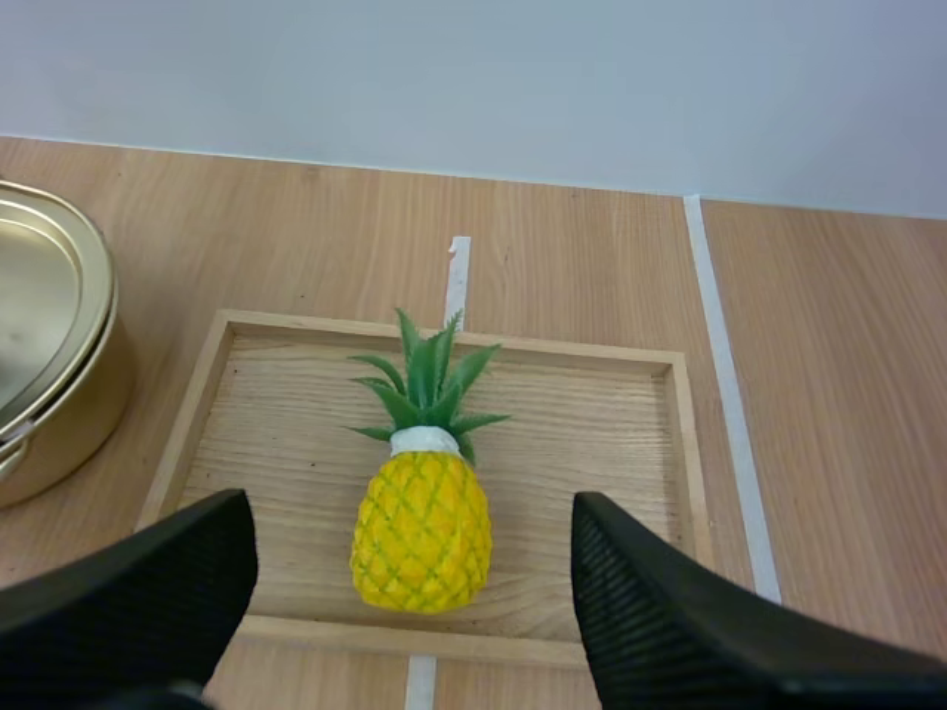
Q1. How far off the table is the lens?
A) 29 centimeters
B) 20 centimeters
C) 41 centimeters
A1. A

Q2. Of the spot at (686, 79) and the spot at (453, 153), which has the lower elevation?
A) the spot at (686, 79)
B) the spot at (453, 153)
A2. B

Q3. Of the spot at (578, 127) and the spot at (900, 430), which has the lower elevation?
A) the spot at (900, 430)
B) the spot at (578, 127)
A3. A

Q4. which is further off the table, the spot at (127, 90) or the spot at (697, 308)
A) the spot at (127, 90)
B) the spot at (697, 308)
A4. A

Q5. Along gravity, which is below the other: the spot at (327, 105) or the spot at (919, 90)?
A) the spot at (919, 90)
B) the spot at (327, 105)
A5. B

